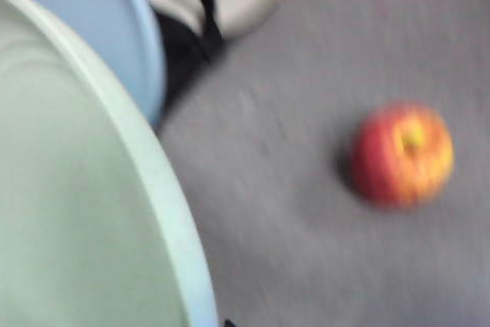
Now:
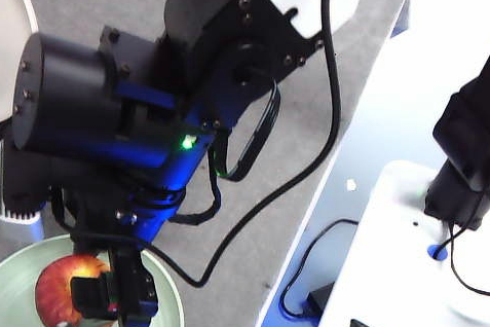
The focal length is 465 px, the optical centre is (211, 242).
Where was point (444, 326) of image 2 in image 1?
out of view
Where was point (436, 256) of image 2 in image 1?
out of view
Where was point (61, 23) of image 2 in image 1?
out of view
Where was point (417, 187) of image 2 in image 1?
out of view
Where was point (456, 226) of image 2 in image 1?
out of view
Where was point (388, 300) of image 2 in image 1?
out of view
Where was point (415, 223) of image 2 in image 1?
out of view
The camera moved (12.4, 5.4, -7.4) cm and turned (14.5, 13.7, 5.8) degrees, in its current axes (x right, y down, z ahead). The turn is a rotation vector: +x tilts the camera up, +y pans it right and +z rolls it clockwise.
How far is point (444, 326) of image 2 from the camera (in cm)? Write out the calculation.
Same point in image 1: out of view, so can't triangulate
Depth by eye ~ 43.0 cm
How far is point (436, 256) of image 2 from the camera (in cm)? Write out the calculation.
Same point in image 1: out of view, so can't triangulate
Depth by eye ~ 46.3 cm
